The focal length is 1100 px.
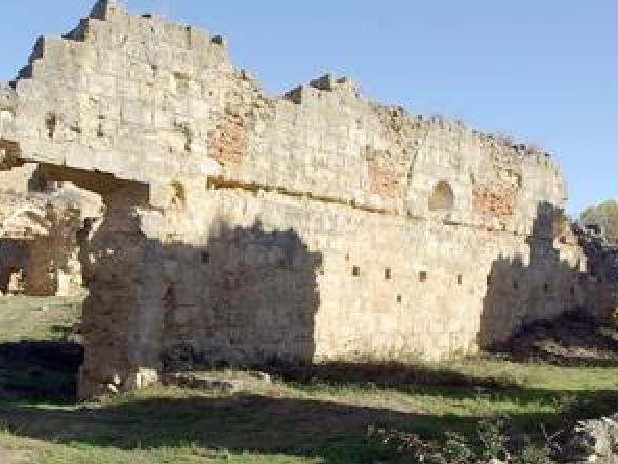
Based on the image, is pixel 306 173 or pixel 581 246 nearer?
pixel 306 173

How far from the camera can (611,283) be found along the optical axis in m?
22.2

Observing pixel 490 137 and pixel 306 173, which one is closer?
pixel 306 173

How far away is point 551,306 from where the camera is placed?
21.0 metres

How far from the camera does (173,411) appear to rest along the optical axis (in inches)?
449

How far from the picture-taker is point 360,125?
15821 mm

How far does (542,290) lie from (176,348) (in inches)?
377

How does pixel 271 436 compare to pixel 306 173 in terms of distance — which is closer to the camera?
pixel 271 436

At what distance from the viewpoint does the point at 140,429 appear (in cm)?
1050

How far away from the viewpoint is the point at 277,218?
1446cm

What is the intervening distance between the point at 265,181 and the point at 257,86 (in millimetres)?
1236

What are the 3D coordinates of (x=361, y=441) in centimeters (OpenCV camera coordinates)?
(45, 182, 962)

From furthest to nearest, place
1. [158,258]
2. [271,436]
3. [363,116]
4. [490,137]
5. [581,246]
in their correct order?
[581,246] > [490,137] > [363,116] > [158,258] > [271,436]

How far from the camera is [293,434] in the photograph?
33.2 feet

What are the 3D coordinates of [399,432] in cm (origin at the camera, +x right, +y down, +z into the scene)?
(77, 172, 948)

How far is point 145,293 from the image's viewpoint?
505 inches

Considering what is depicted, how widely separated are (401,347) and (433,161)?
295 centimetres

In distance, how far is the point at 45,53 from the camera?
11.8 meters

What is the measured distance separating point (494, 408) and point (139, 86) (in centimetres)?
538

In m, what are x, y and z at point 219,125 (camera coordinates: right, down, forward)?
(-1.12, -1.33, 13.75)

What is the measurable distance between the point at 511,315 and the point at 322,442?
1053 centimetres

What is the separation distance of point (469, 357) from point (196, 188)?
633 centimetres

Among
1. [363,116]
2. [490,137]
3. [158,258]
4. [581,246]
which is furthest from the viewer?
[581,246]
